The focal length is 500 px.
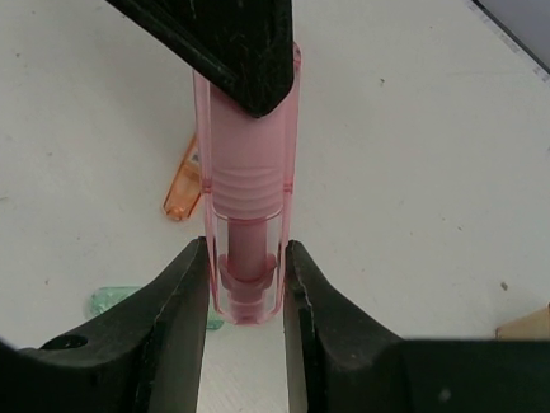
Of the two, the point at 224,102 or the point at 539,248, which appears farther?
the point at 539,248

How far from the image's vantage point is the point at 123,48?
16.05 inches

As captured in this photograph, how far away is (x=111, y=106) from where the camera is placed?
0.38 m

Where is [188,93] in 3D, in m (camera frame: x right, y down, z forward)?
(-0.071, -0.092, 0.404)

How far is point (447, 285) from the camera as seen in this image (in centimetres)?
38.2

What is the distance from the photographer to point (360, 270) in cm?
37.1

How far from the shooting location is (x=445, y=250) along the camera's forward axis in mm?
396

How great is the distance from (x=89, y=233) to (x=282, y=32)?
0.889 feet

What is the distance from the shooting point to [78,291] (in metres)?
0.32

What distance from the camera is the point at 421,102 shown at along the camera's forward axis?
0.46 metres

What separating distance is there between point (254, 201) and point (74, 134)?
279 millimetres

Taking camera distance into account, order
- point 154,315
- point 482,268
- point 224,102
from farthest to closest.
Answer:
point 482,268
point 224,102
point 154,315

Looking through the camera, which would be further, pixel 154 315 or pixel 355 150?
pixel 355 150

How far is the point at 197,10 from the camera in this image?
0.10 m

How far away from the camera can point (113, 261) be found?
33.1cm

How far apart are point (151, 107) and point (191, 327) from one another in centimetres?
31.0

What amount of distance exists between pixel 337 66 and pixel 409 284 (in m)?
0.21

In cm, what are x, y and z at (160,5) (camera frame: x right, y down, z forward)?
(-2.2, -3.8, 9.4)

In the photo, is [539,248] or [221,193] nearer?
[221,193]

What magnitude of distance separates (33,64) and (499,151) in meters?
0.41

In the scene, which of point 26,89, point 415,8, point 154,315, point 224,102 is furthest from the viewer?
point 415,8

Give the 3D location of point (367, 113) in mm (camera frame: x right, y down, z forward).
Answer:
(82, -82, 438)

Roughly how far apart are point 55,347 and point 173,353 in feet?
0.07
